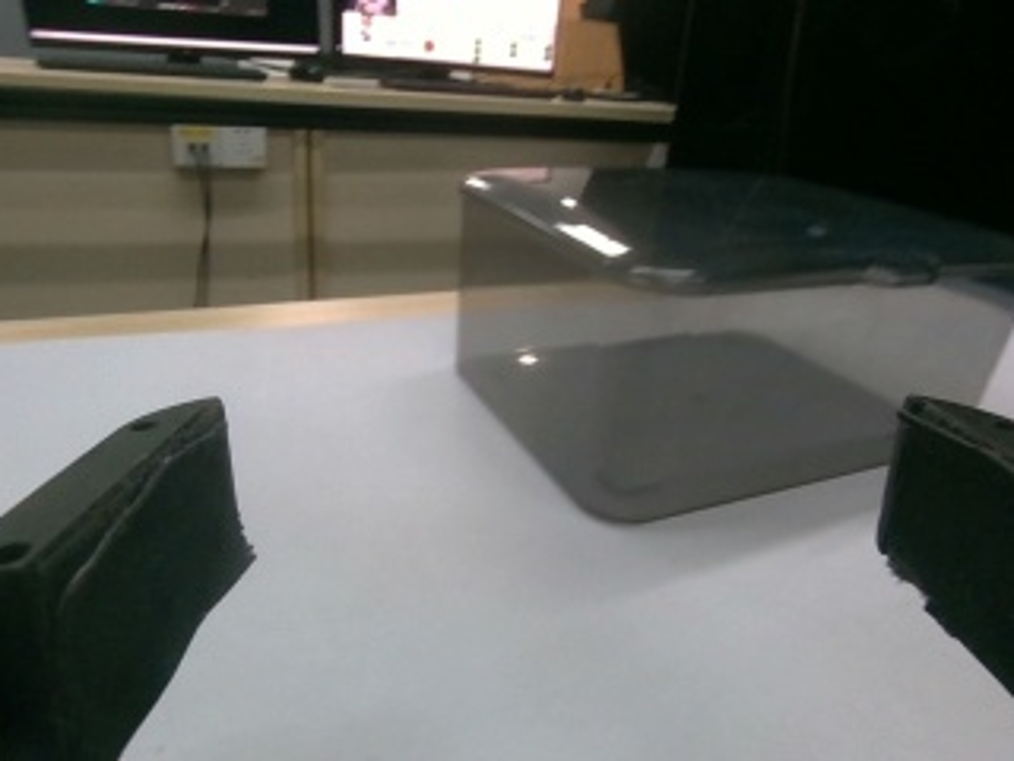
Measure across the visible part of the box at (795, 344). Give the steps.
True span ≈ 25.6 cm
Endpoints: (457, 344), (1002, 344)
Apparent span = 1002 - 457 = 545 px
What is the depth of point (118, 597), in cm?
6.5
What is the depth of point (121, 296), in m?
1.36
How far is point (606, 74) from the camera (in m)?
2.00
